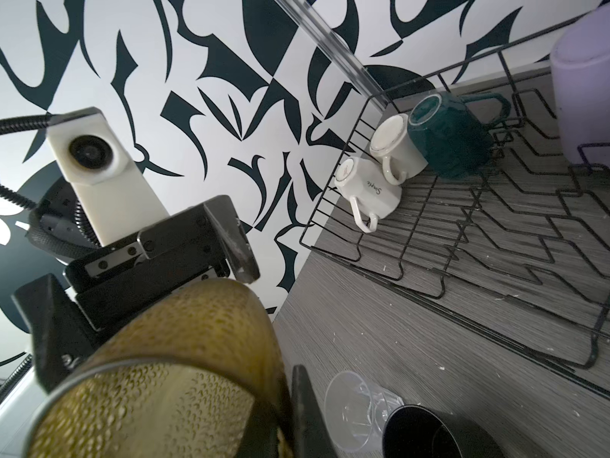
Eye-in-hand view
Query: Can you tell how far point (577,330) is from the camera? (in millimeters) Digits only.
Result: 276
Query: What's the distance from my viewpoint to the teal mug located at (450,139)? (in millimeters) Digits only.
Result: 363
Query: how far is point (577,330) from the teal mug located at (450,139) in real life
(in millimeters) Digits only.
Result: 238
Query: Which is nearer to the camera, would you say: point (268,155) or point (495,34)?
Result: point (495,34)
